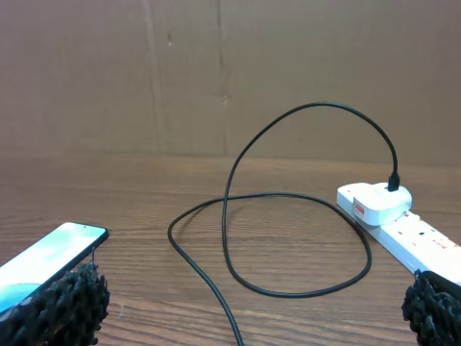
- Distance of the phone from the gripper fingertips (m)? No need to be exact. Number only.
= 0.37
